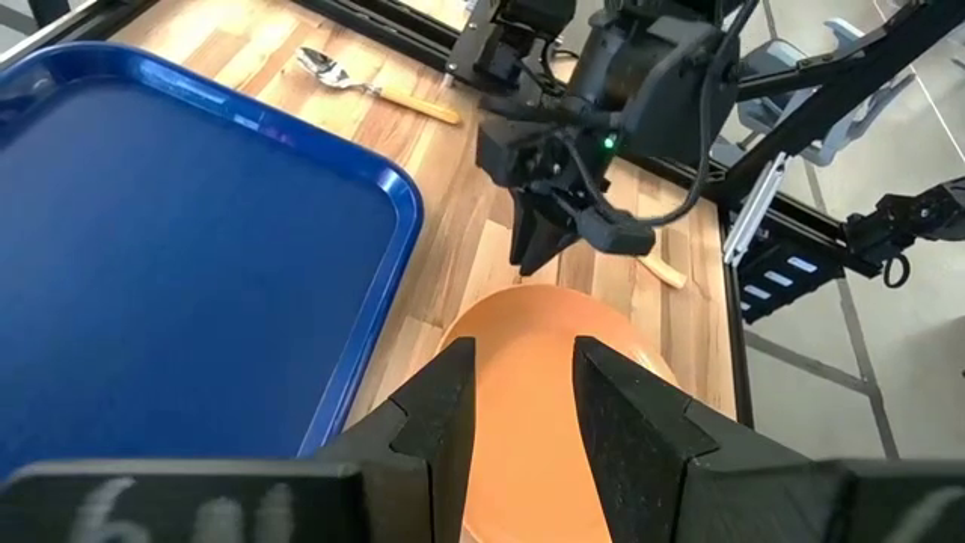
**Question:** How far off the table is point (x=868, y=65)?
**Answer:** Approximately 23.7cm

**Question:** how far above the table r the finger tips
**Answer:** Approximately 30.0cm

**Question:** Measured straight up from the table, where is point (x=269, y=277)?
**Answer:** Approximately 0.0cm

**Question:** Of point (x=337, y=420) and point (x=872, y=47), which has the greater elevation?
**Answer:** Point (x=872, y=47)

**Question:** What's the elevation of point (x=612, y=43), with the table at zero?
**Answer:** Approximately 23.7cm

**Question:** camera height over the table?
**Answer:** Approximately 39.3cm

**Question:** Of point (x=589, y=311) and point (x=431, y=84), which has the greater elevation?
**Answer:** Point (x=589, y=311)

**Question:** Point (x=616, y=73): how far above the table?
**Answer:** Approximately 23.2cm

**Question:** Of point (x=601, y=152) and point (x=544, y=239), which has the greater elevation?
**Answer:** Point (x=601, y=152)

